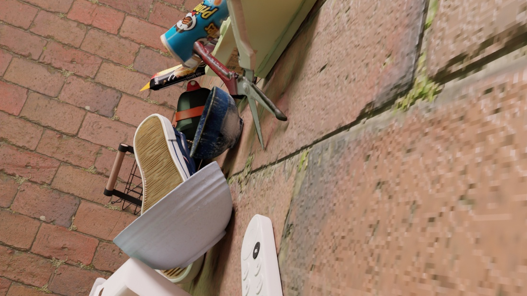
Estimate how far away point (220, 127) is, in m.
0.630
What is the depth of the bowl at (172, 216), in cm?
51.1
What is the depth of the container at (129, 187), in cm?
94.7
